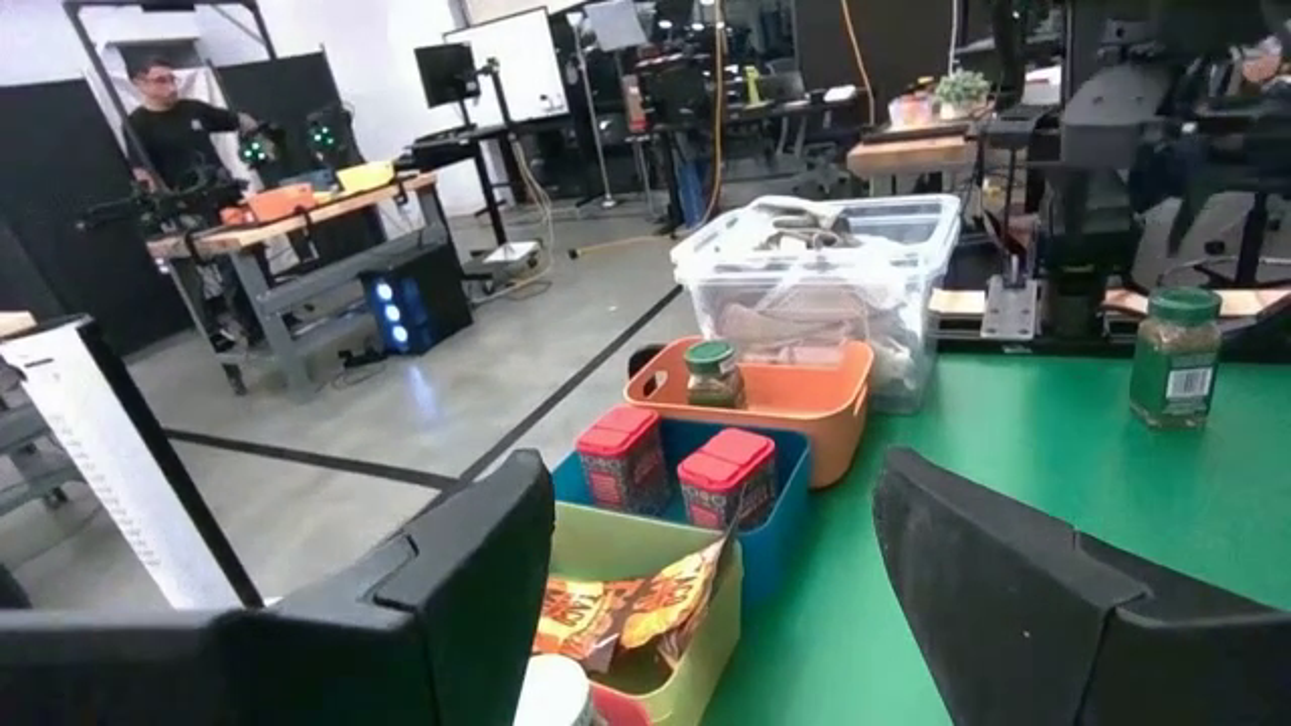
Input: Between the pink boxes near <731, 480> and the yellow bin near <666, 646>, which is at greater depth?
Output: the pink boxes
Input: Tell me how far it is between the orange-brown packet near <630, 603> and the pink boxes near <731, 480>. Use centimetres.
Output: 10.3 cm
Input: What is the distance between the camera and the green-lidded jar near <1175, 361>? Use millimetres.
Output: 499 mm
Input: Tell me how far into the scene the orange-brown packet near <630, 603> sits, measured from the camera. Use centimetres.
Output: 40.6 cm
